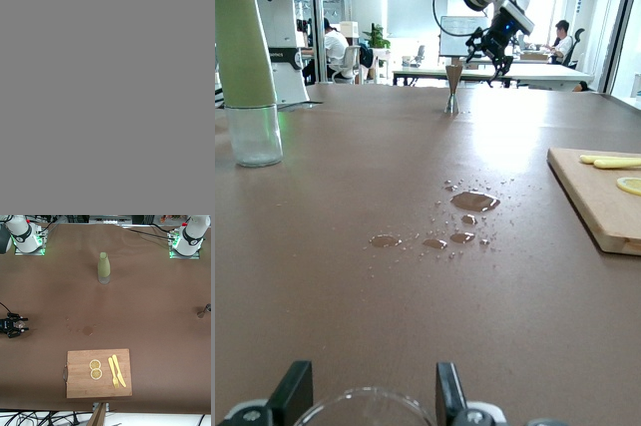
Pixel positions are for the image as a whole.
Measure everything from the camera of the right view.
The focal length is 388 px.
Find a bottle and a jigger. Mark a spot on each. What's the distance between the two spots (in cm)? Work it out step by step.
Bottle: pixel (247, 80), depth: about 51.9 cm
Jigger: pixel (454, 82), depth: about 102.4 cm
Offset in the image plane: about 40.4 cm
Depth offset = 102.4 - 51.9 = 50.5 cm
Distance = sqrt(offset in the image plane^2 + depth offset^2) = sqrt(40.4^2 + 50.5^2) = 64.7 cm
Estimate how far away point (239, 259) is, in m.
0.324
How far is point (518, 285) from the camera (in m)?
0.297
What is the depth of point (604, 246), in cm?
34.4
